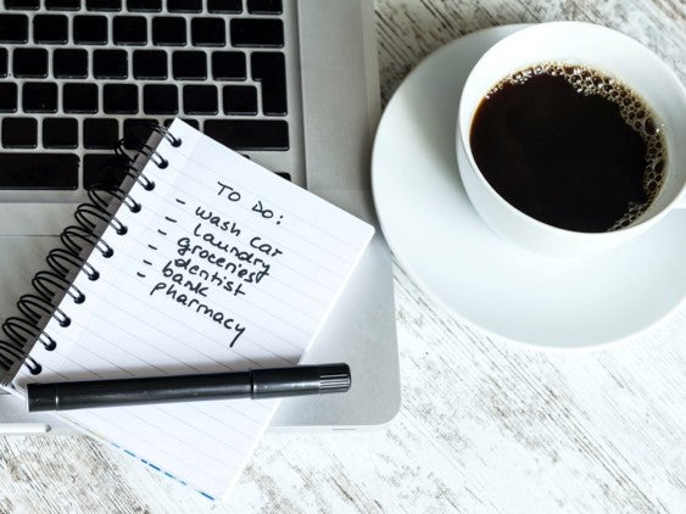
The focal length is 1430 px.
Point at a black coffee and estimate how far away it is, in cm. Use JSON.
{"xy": [570, 146], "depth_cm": 65.1}
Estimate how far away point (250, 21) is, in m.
0.68
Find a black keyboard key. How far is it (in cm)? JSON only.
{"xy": [249, 133], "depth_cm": 66.8}
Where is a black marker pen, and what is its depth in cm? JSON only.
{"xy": [190, 389], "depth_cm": 60.9}
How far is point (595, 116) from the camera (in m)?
0.66
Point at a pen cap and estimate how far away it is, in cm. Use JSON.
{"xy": [300, 380], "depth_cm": 61.5}
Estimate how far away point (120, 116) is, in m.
0.66
